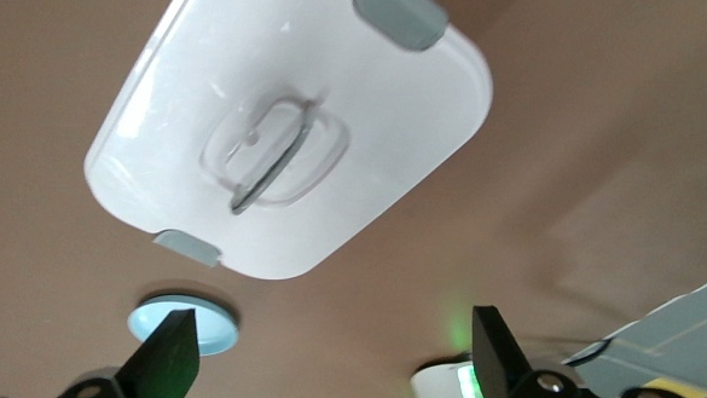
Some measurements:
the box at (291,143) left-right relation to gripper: left
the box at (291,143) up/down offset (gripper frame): 38 mm up
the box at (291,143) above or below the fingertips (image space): above
